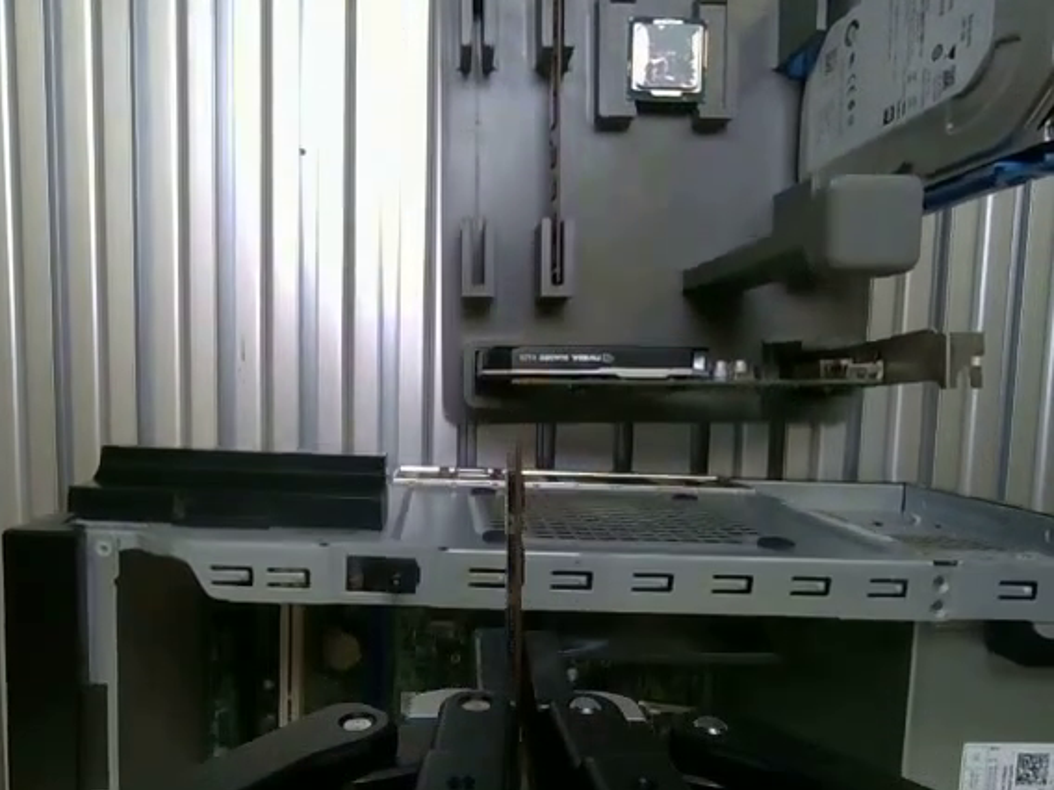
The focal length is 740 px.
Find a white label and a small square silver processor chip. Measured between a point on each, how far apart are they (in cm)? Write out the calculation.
White label: pixel (895, 56), depth ≈ 27.4 cm
Small square silver processor chip: pixel (668, 47), depth ≈ 32.9 cm
Difference in the image plane ≈ 7.8 cm
Depth difference = 32.9 − 27.4 = 5.5 cm
Distance = √(difference in the image plane² + depth difference²) = √(7.8² + 5.5²) = 9.5 cm
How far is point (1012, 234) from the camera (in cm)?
36.3
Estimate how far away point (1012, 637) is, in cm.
21.1
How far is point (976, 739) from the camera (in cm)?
22.3
